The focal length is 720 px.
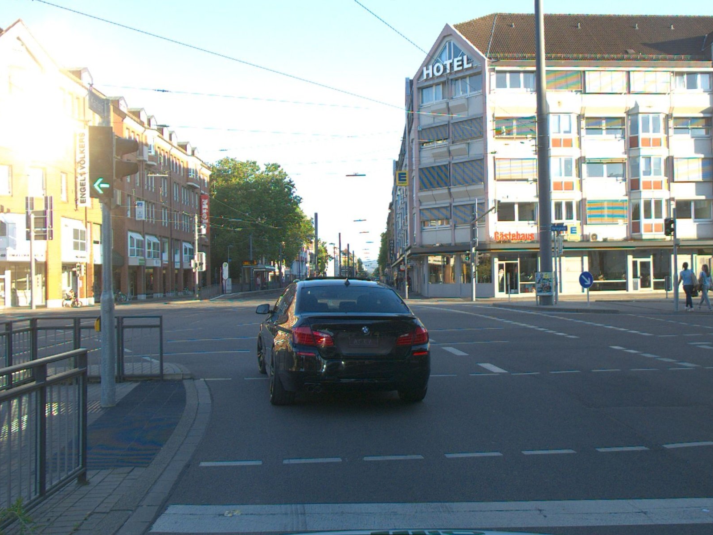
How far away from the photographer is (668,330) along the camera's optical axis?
60.1ft

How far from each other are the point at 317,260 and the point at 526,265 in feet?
57.0

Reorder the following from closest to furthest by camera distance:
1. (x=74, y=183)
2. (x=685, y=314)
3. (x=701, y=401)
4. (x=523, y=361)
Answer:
(x=701, y=401)
(x=523, y=361)
(x=685, y=314)
(x=74, y=183)

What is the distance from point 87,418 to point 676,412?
20.0 feet

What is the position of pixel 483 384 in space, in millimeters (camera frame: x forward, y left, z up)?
(10150, -1805, -1576)

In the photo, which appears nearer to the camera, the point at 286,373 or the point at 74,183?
the point at 286,373

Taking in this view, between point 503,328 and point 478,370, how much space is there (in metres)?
8.13

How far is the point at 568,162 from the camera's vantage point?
2164 inches

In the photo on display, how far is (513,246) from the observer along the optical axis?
50922 mm

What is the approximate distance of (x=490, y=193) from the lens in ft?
169

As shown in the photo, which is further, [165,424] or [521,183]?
[521,183]

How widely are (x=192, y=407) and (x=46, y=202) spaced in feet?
167

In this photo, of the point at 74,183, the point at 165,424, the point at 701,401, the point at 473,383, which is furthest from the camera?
the point at 74,183

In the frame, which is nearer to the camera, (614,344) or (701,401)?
(701,401)

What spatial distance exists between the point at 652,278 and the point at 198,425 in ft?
168

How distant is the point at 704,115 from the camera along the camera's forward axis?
2075 inches

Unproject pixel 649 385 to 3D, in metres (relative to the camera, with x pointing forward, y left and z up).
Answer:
(9.81, -4.06, -1.56)

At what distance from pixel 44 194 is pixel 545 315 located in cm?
4317

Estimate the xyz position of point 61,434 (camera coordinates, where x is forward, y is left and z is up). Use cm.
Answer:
(491, 197, -106)

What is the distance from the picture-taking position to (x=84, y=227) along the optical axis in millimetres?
59038

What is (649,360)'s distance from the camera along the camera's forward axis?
12.7 m

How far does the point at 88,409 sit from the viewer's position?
5.40m

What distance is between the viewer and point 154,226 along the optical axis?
78.3 meters
